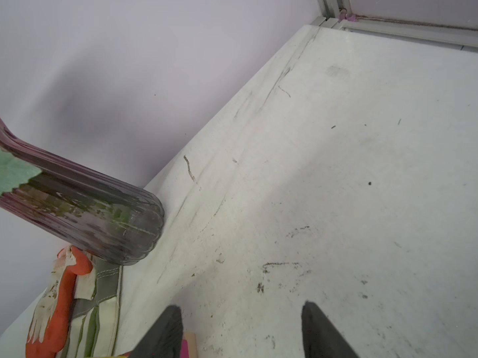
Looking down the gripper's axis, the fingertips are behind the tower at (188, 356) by 5 centimetres.
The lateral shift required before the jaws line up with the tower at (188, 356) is 4 centimetres to the left.
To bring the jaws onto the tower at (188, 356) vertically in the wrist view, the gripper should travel 12 centimetres down.
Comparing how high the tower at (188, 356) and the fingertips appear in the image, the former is lower.
